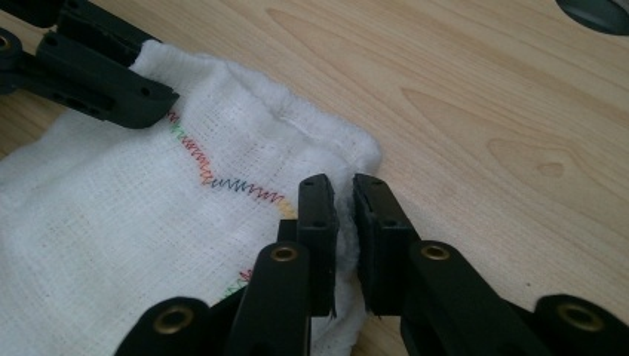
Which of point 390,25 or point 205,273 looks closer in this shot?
point 205,273

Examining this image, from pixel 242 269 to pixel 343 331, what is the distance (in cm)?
3.1

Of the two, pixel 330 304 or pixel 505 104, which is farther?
pixel 505 104

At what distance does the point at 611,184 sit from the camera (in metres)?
0.117

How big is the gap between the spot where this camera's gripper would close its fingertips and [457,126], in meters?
0.057

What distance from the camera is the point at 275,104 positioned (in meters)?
0.109

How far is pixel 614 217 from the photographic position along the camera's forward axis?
4.42 inches

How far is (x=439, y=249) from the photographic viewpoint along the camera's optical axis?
0.224ft

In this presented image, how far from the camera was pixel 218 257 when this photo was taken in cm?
8.5

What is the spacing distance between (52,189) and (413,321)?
0.104 metres

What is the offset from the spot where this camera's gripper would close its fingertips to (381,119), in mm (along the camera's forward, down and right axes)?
(18, -30, 19)

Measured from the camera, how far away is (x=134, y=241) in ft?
0.284

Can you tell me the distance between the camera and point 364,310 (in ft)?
0.279

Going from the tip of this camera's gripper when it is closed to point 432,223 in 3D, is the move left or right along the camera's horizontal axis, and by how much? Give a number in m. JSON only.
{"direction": "right", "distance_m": 0.033}

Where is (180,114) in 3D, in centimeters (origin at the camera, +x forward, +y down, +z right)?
(10.1, -2.0, -4.2)

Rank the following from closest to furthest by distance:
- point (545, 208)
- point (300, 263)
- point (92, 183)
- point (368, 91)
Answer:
point (300, 263)
point (92, 183)
point (545, 208)
point (368, 91)

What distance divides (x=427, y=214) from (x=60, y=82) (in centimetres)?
12.8

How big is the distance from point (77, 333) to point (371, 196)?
0.264 ft

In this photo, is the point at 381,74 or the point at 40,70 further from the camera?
the point at 381,74

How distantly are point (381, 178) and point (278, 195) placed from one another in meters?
0.043

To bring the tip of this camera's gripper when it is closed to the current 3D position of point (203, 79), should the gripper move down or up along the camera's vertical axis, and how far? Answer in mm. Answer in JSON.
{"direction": "up", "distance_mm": 38}

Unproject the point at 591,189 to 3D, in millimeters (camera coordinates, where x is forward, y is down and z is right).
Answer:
(116, 4, 101)

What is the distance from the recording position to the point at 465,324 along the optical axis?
5.0cm

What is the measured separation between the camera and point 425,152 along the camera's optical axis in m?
0.124

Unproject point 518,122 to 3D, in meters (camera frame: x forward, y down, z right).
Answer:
(0.127, -0.022, 0.081)

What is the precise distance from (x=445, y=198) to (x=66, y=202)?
121mm

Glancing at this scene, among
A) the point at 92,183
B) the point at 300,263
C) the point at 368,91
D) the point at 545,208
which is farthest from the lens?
the point at 368,91
